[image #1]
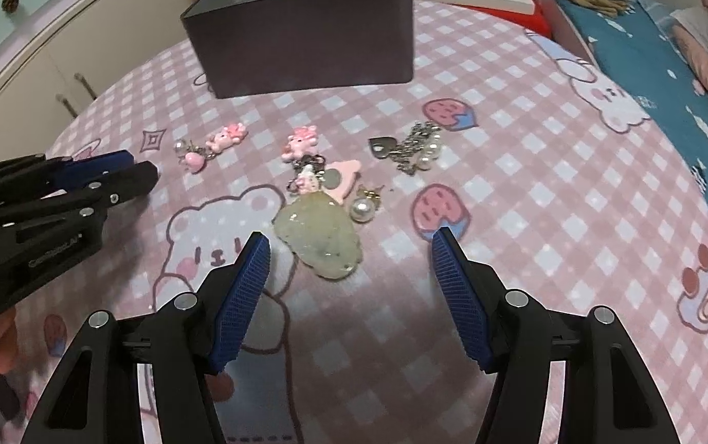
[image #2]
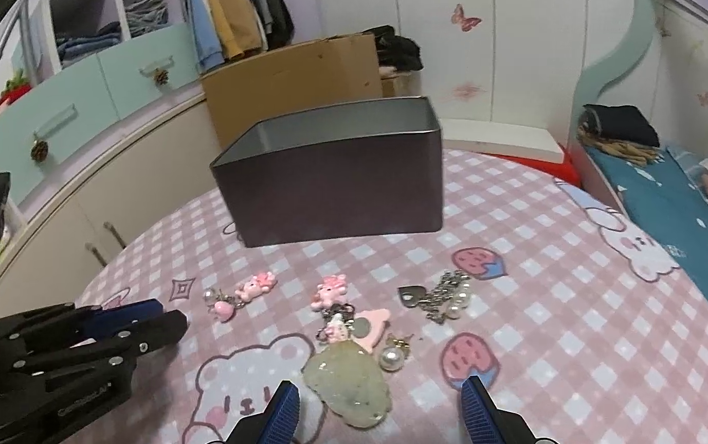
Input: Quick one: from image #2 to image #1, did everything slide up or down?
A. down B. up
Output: B
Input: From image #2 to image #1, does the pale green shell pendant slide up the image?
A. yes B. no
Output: A
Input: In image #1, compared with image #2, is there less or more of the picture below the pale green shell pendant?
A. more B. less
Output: A
